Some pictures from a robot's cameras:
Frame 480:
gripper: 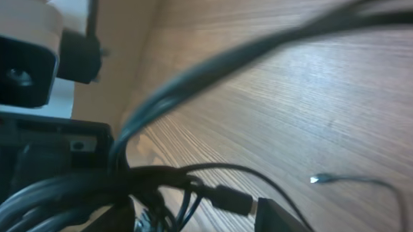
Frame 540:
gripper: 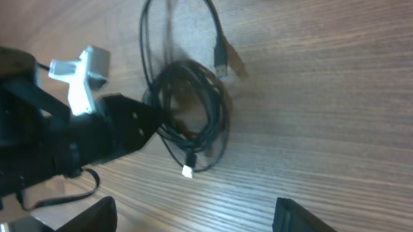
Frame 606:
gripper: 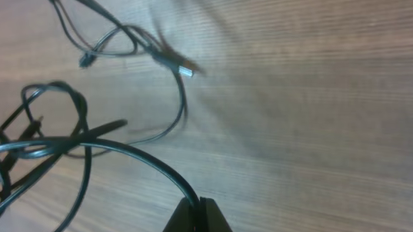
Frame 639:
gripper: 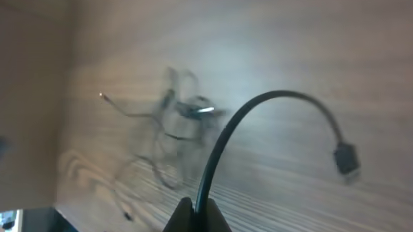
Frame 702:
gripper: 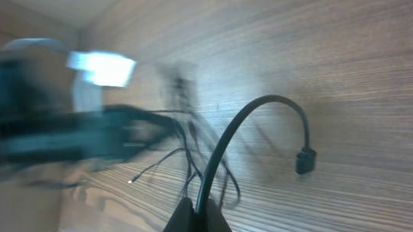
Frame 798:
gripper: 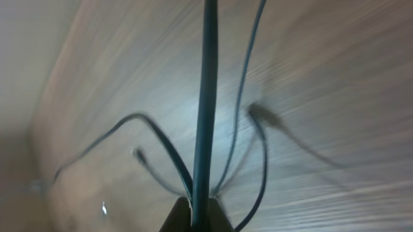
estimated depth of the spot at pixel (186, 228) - 7.0cm
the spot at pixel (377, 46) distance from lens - 20.9cm
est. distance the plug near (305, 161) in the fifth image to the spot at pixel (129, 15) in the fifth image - 64.0cm
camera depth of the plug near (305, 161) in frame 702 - 35.4cm
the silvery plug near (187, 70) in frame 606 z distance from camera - 22.7cm
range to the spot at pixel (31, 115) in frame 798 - 92.1cm
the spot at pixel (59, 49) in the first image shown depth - 9.0cm
